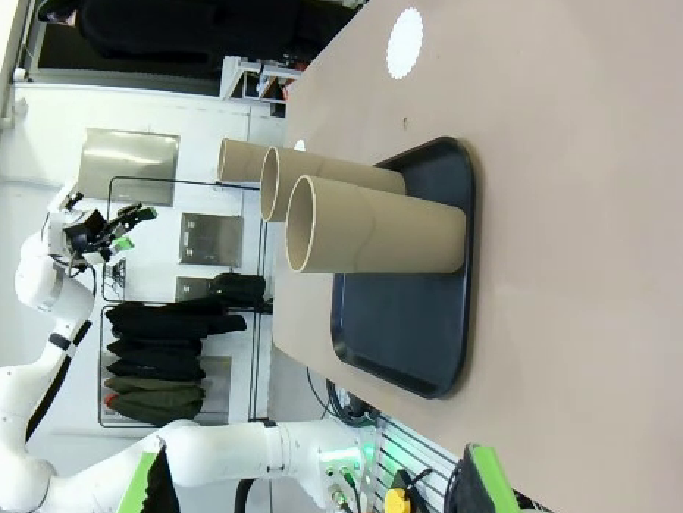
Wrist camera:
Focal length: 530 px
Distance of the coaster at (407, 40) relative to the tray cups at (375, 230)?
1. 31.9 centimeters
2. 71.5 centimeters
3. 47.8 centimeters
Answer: 1
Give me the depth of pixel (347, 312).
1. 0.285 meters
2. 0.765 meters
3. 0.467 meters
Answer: 2
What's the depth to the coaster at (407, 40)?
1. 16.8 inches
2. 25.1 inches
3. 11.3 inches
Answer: 2
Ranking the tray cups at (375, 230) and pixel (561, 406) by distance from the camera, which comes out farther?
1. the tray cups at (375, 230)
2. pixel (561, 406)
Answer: 1
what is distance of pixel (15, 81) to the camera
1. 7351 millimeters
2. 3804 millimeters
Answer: 2
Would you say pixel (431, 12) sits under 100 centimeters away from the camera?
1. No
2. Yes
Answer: 2
